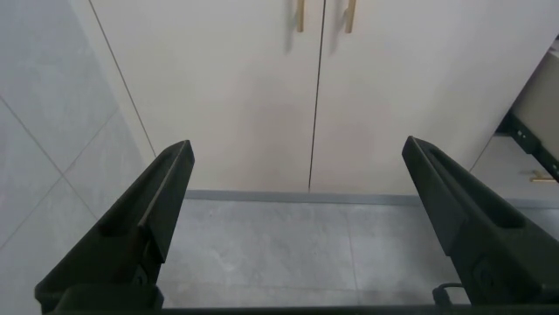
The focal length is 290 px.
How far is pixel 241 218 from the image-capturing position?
0.867 metres

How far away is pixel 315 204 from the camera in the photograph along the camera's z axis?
898 mm

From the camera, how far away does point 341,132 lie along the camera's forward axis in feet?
2.096

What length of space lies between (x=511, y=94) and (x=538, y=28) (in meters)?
0.123

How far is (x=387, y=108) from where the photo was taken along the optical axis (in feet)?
1.933

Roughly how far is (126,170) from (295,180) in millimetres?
411

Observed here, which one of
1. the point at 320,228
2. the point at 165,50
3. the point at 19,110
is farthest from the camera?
the point at 320,228

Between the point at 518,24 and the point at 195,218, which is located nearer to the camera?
the point at 518,24

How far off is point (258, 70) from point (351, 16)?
0.189 m

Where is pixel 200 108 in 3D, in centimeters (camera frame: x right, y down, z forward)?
(-16.9, -11.3, 60.9)

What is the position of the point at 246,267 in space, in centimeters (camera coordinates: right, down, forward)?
(-8.6, 28.0, 75.2)

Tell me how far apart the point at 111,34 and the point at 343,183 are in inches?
23.92

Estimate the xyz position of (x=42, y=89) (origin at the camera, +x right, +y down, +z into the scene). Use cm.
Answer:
(-35.7, -10.8, 42.4)

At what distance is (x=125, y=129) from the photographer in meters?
0.641

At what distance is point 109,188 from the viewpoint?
1.934 ft

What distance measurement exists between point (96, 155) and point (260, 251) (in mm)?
465

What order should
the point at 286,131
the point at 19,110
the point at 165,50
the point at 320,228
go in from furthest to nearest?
1. the point at 320,228
2. the point at 286,131
3. the point at 165,50
4. the point at 19,110

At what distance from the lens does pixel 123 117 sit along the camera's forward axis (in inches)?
24.87

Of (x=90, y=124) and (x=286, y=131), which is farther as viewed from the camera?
(x=286, y=131)

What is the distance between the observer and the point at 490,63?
0.506 m

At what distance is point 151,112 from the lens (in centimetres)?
62.2

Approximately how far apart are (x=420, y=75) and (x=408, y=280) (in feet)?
1.634
